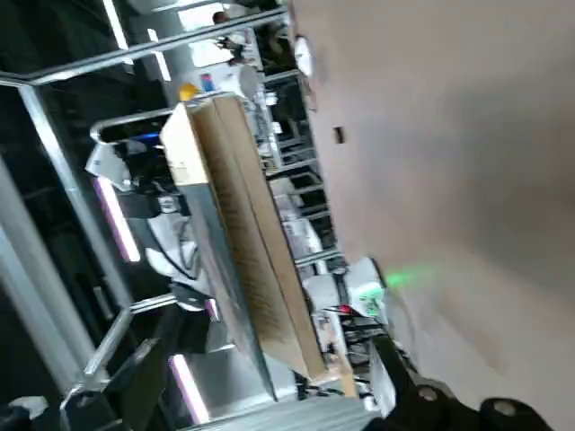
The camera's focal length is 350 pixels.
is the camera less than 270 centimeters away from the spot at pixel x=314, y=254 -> Yep.
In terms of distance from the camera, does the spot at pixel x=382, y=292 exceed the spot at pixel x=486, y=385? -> Yep.
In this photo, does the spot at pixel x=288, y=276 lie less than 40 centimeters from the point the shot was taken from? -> Yep.
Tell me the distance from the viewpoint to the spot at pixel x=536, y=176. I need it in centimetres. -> Close to 36.9 centimeters.
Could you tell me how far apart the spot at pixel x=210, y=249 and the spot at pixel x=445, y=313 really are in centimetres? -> 57.9 centimeters or so.
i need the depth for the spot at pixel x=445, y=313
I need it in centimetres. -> The spot at pixel x=445, y=313 sits about 70.1 centimeters away.
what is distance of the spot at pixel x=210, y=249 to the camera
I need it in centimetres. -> I'd say 30.2 centimeters.
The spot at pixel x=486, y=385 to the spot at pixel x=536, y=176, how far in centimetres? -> Around 42.4 centimeters.
